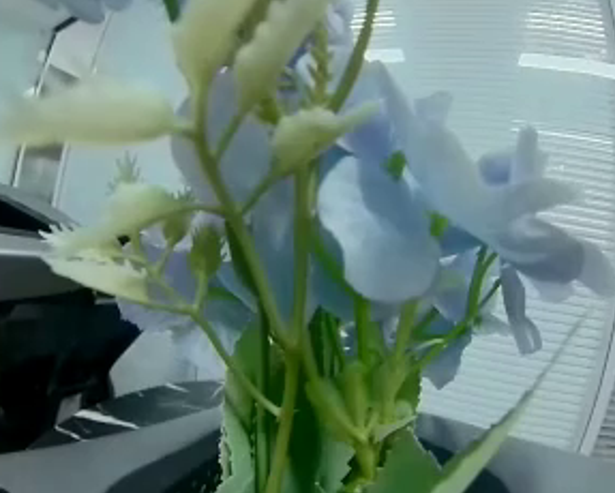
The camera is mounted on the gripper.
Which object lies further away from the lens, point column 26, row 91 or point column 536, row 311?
Point column 26, row 91.

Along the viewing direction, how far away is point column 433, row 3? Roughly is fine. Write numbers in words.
Seventy-three centimetres.

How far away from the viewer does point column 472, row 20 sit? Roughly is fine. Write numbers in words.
Sixty-nine centimetres.

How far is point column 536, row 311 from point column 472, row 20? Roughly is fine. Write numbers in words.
Seventy-five centimetres.

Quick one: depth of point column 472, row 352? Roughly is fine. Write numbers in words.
Sixty-seven centimetres.

